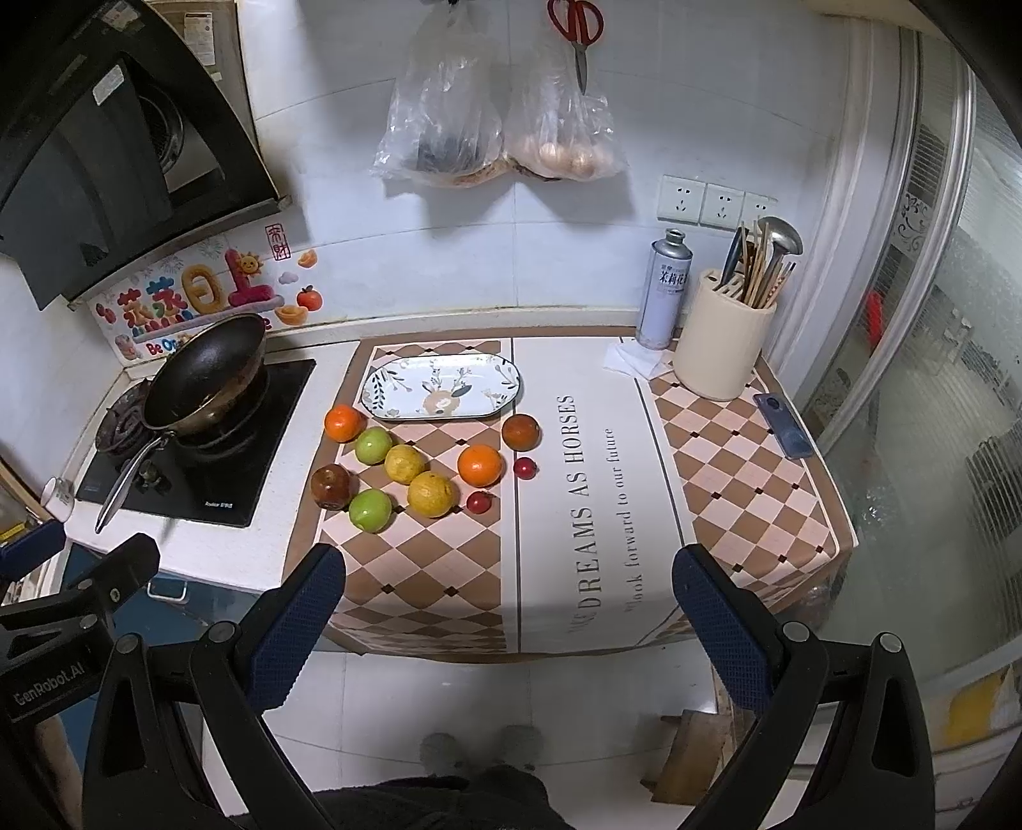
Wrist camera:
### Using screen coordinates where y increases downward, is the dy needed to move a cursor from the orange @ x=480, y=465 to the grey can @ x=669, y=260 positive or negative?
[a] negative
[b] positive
[a]

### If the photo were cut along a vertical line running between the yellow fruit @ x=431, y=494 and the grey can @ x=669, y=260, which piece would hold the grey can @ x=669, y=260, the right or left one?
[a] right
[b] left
[a]

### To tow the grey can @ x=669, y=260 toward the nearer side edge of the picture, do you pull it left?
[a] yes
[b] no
[b]

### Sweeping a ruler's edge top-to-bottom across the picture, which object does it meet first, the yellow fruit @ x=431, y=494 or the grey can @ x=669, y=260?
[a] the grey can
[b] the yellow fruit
[a]

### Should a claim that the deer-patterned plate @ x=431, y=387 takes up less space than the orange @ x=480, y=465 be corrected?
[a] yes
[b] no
[a]

